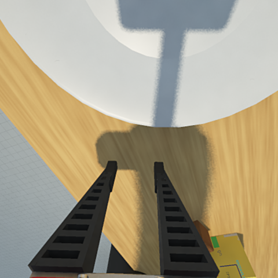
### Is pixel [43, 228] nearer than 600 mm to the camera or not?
No

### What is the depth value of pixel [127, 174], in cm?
18.6 cm

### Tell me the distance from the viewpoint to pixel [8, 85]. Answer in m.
0.141 m

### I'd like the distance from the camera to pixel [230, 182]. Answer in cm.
18.4 cm

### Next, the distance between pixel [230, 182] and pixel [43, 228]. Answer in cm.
176.5 cm

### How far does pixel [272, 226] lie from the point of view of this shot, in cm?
22.2 cm

